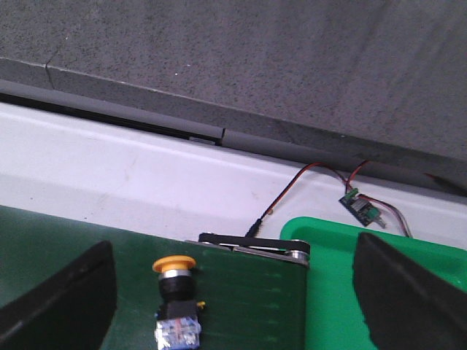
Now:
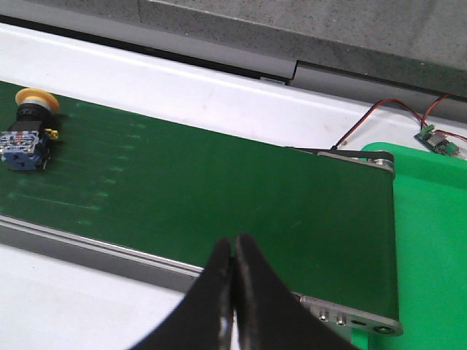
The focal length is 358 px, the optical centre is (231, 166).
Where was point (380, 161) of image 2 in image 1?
[296, 253]
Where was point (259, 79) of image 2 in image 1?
[187, 139]
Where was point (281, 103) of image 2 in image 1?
[209, 169]
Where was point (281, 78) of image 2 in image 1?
[210, 138]
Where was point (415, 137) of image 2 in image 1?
[340, 201]
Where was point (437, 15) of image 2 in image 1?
[362, 75]
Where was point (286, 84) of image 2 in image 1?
[216, 144]
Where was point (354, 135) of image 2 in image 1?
[282, 203]
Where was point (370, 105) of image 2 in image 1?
[299, 166]
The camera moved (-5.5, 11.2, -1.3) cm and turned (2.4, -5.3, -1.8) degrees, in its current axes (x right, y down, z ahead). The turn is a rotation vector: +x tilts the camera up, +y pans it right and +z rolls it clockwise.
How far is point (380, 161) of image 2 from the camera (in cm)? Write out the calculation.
Match in image 1: (296, 253)
Lens distortion: small
Without the rotation = (296, 253) rotated by (-2.4, 5.3, 1.8) degrees = (329, 274)
Shift in y = 274 - 161 = 113 px
Pixels from centre = 274 - 166 = 108 px
Depth = (focal length * move down - pixels from centre * move ahead) / shift = (358 * 11.2 - 108 * (-1.3)) / 113 = (4009.6 - (-140.4)) / 113 = 4150 / 113 = 36.7 cm
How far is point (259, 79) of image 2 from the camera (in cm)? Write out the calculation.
Match in image 1: (187, 139)
Lens distortion: small
Without the rotation = (187, 139) rotated by (-2.4, 5.3, 1.8) degrees = (221, 153)
Shift in y = 153 - 79 = 74 px
Pixels from centre = 153 - 166 = -13 px
Depth = (focal length * move down - pixels from centre * move ahead) / shift = (358 * 11.2 - (-13) * (-1.3)) / 74 = (4009.6 - 16.9) / 74 = 3992.7 / 74 = 54.0 cm
